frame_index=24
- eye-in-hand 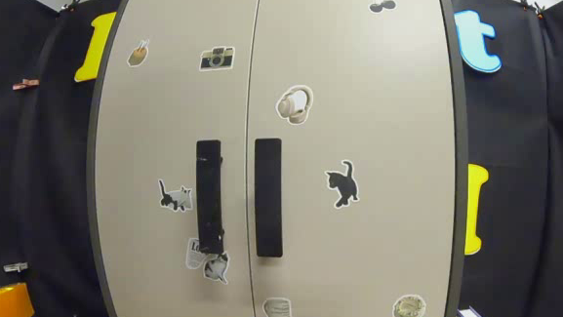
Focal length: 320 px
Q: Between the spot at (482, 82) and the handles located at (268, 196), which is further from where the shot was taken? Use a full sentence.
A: Measured from the camera, the farther of the handles located at (268, 196) and the spot at (482, 82) is the spot at (482, 82).
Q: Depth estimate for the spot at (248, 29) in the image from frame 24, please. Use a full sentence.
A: The estimated depth of the spot at (248, 29) in the image from frame 24 from the camera is 40.5 centimeters.
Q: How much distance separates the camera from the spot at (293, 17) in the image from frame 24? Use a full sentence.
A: The picture puts the spot at (293, 17) in the image from frame 24 at a depth of 39.4 centimeters.
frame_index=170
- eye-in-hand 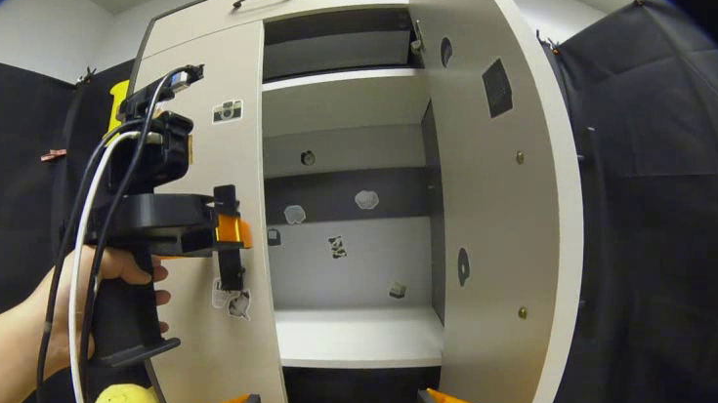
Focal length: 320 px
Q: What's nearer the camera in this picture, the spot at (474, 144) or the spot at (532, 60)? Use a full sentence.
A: Comparing the spot at (474, 144) with the spot at (532, 60), the nearer to the camera is the spot at (532, 60).
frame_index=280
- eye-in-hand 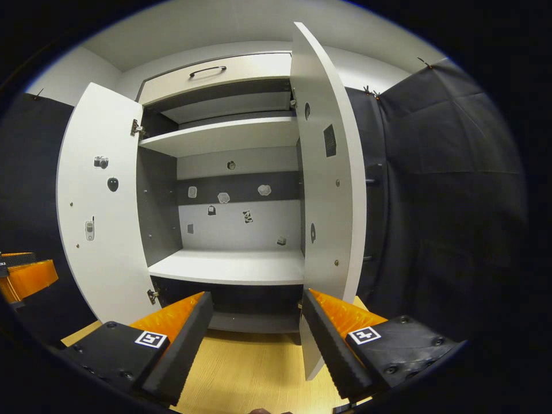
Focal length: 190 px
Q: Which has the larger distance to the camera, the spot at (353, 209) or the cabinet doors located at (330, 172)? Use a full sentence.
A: Of the spot at (353, 209) and the cabinet doors located at (330, 172), the camera is farther from the cabinet doors located at (330, 172).
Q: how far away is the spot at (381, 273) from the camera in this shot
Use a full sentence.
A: The camera sees the spot at (381, 273) at a depth of 85.7 centimeters.
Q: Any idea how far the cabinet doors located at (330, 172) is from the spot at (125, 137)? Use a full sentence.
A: The spot at (125, 137) lies at a distance from the cabinet doors located at (330, 172) of about 53.9 centimeters.
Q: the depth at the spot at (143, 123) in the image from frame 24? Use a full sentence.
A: Looking through the camera, the spot at (143, 123) in the image from frame 24 is about 43.4 centimeters away.
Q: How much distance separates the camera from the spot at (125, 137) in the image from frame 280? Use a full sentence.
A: The range from the camera to the spot at (125, 137) in the image from frame 280 is 35.3 centimeters.
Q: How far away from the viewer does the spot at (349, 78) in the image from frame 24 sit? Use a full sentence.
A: The spot at (349, 78) in the image from frame 24 has a depth from the camera of 37.0 centimeters.
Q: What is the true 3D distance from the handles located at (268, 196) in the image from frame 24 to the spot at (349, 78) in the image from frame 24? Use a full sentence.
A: From the handles located at (268, 196) in the image from frame 24 to the spot at (349, 78) in the image from frame 24 it is 19.0 centimeters.
